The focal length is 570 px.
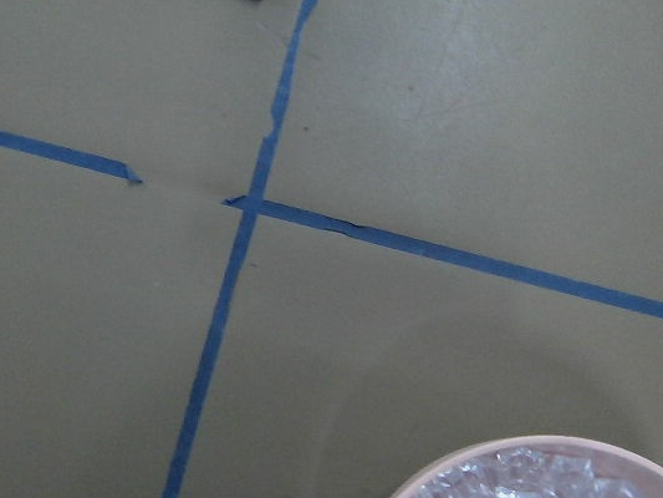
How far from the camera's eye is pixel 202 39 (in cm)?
39.5

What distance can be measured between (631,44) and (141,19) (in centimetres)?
33.7

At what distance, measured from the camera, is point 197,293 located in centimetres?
37.0

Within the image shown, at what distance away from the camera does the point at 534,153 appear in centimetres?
39.0

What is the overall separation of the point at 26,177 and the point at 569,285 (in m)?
0.364

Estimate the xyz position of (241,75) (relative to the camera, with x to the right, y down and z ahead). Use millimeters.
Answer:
(-61, -118, 392)

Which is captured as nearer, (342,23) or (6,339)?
(6,339)

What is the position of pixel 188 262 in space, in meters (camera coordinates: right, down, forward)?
(-0.093, 0.009, 0.373)

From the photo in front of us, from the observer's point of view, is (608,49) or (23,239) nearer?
(23,239)

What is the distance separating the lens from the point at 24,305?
1.197 feet

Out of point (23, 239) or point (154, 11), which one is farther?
point (154, 11)

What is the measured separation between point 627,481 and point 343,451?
15.7 cm

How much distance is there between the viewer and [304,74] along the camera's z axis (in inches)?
15.51

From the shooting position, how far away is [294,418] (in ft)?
1.181

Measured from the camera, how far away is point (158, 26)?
0.396m

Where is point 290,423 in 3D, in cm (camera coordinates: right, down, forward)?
(-2.6, 11.0, 35.9)

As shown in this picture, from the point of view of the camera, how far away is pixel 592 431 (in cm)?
36.5

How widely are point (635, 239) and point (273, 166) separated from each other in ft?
0.796

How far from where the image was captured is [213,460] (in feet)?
1.163

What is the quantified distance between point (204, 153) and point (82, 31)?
122mm

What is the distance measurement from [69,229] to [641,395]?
0.384 m
